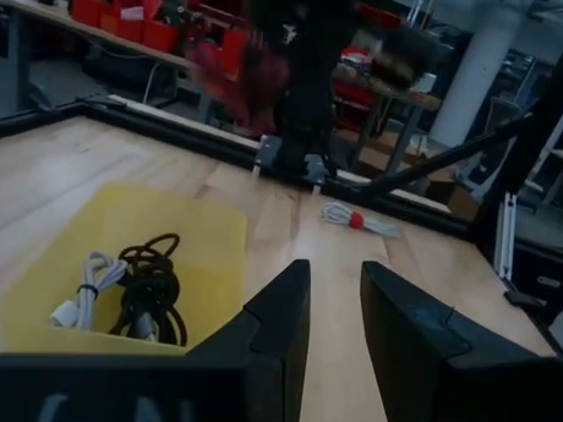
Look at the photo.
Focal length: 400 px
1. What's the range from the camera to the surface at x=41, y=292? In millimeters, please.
approx. 242 mm
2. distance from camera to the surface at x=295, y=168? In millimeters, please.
approx. 677 mm
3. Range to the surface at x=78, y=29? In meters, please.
approx. 1.921 m
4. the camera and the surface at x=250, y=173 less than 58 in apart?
yep
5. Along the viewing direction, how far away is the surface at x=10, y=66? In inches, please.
approx. 99.6 in
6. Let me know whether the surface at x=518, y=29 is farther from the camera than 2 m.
yep
